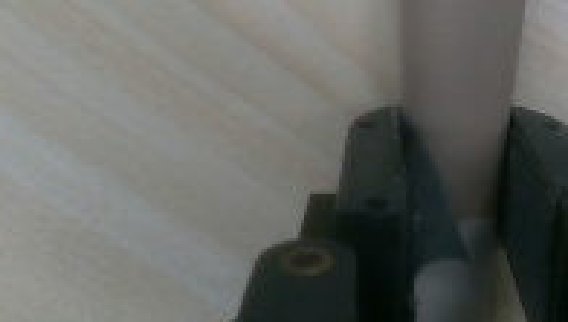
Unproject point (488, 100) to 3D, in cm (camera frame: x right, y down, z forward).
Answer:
(2.7, -0.8, 8.0)

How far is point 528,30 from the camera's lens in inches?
4.16

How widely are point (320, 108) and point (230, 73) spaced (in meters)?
0.018

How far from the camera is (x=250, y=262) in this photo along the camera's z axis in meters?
0.124

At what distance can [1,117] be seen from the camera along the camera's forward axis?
0.423ft

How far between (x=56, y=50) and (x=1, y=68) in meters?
0.011

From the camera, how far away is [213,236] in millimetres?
124

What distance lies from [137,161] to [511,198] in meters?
0.071

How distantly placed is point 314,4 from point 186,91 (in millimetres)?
29

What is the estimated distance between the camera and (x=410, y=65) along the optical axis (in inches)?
3.27

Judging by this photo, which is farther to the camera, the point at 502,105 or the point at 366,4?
the point at 366,4

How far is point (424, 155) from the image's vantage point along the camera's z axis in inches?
3.40

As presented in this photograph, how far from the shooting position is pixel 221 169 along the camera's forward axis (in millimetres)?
122

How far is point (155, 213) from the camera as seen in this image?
4.96 inches

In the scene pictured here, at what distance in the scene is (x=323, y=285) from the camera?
2.61 inches

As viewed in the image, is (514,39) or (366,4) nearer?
(514,39)

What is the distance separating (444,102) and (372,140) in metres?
0.011

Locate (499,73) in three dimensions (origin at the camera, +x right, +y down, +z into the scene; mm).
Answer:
(28, -11, 79)

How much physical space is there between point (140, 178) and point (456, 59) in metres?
0.069

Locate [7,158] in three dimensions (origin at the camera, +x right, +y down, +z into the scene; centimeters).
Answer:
(-5.1, -0.1, 13.0)
